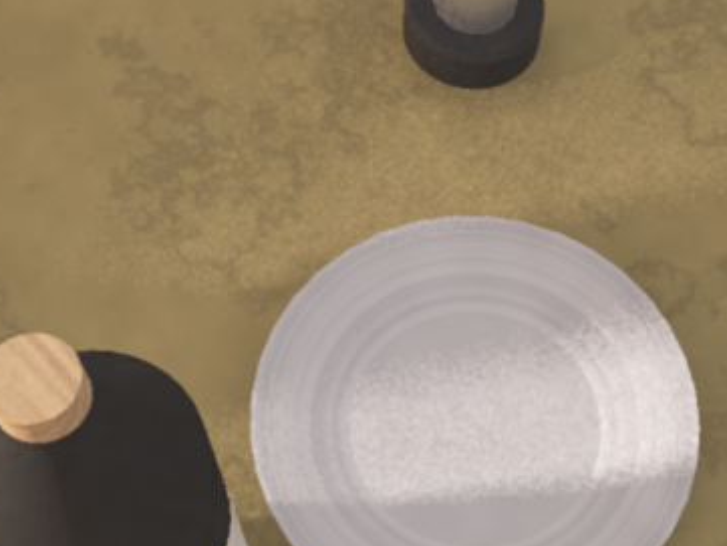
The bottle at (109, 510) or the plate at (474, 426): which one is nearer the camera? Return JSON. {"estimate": "bottle"}
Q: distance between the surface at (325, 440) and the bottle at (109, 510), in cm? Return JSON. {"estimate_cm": 28.1}
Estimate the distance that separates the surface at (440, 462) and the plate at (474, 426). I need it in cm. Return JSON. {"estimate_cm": 2.9}
